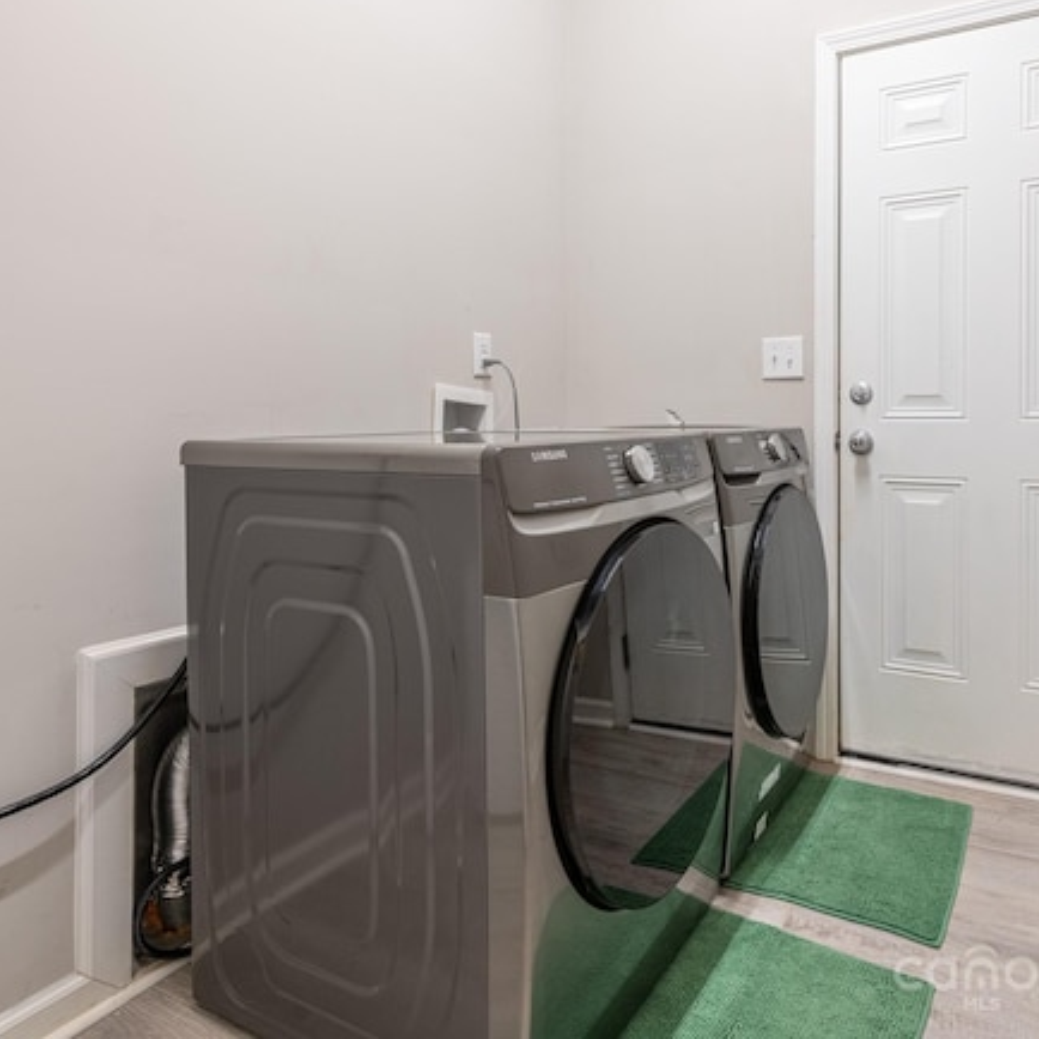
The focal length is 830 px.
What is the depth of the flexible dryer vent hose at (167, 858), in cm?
141.0
